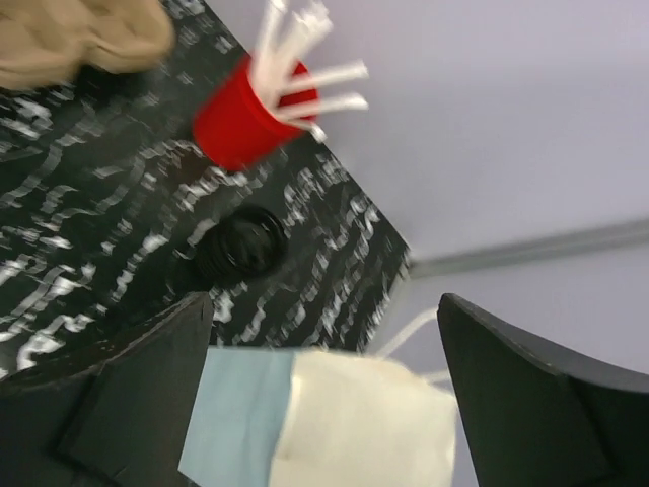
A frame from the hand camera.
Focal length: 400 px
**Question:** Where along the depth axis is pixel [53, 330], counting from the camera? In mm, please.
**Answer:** Pixel [53, 330] sits 416 millimetres from the camera.

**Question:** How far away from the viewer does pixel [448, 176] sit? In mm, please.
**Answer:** Pixel [448, 176] appears at a camera distance of 654 millimetres.

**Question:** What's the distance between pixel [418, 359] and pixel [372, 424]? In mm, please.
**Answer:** The actual distance between pixel [418, 359] and pixel [372, 424] is close to 395 millimetres.

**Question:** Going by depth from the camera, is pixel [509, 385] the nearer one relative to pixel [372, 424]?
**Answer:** Yes

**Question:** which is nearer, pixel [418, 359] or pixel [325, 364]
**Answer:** Comparing pixel [418, 359] with pixel [325, 364], the nearer to the camera is pixel [325, 364].

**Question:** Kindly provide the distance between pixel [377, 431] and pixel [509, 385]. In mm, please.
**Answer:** distance from pixel [377, 431] to pixel [509, 385] is roughly 250 millimetres

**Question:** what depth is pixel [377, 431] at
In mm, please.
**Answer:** Pixel [377, 431] appears at a camera distance of 313 millimetres.

